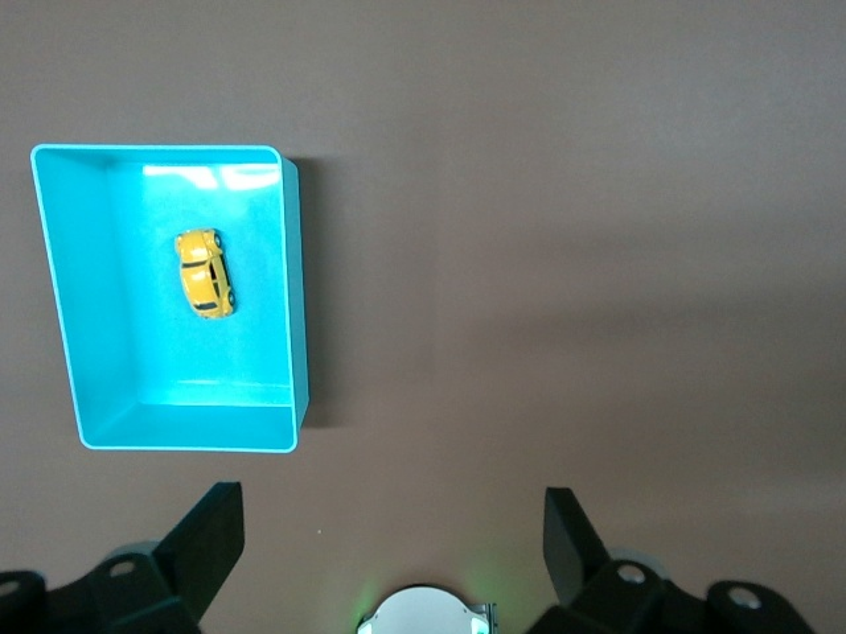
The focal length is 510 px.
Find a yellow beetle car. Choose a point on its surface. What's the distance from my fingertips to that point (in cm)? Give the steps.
Where the fingertips would meet: at (394, 516), depth ≈ 16.4 cm
Yellow beetle car: at (204, 274), depth ≈ 58.2 cm
Ahead = object depth - fingertip depth = 58.2 - 16.4 = 41.8 cm
Right of the fingertips ≈ -24.4 cm
Down from the fingertips ≈ -11.8 cm
Total distance = √(ahead² + right² + down²) = √(41.8² + (-24.4)² + (-11.8)²) = 49.8 cm
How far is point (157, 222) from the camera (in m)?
0.601
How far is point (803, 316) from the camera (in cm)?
62.7
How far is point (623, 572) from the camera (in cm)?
10.5
